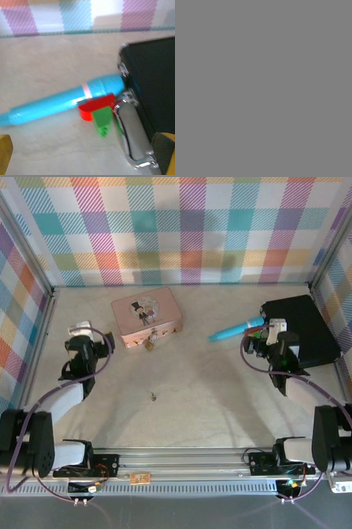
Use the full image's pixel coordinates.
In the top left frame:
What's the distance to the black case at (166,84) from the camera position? 7.9 in
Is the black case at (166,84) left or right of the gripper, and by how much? right: 4.7 in
